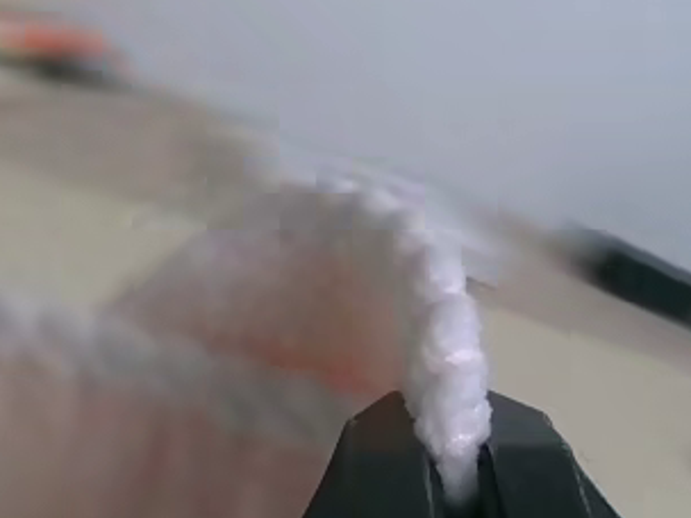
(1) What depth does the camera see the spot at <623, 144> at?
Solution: 834 millimetres
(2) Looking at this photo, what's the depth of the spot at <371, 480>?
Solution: 73 millimetres
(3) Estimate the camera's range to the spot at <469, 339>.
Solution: 85 millimetres
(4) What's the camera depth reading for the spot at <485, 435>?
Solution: 78 millimetres
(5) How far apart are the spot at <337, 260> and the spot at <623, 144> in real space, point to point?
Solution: 780 millimetres
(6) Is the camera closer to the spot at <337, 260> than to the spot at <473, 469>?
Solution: No
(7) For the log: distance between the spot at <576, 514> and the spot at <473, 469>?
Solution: 10 millimetres
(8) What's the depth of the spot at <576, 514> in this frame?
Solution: 70 millimetres
